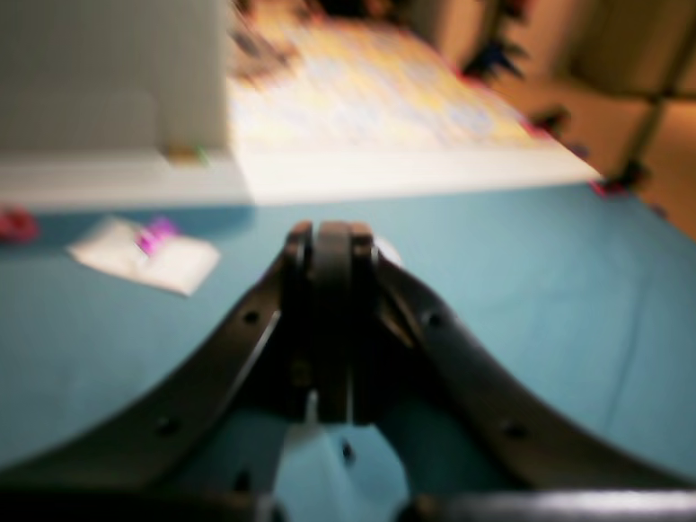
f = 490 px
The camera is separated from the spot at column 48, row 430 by 346 millimetres.
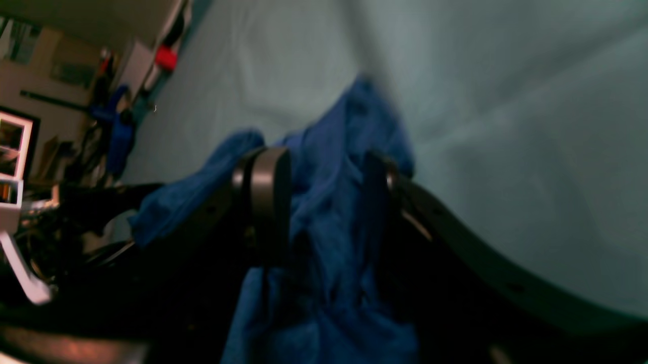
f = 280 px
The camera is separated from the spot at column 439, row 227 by 73 millimetres.
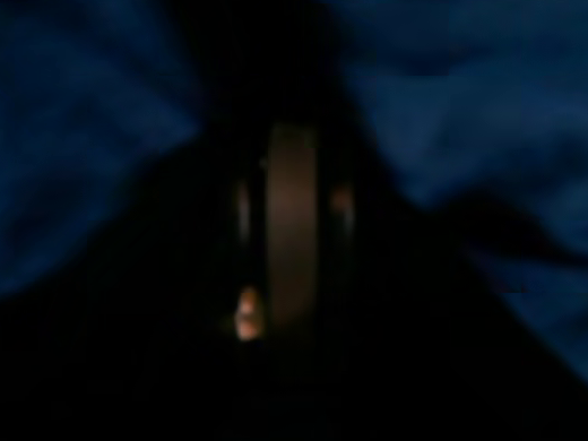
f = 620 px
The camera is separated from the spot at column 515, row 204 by 115 millimetres.
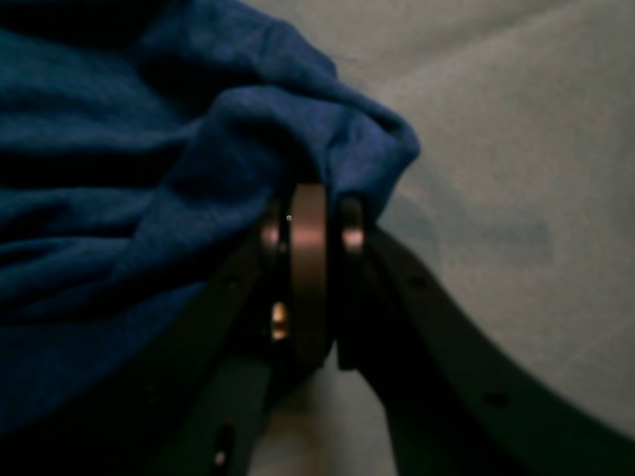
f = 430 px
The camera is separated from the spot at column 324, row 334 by 97 millimetres.
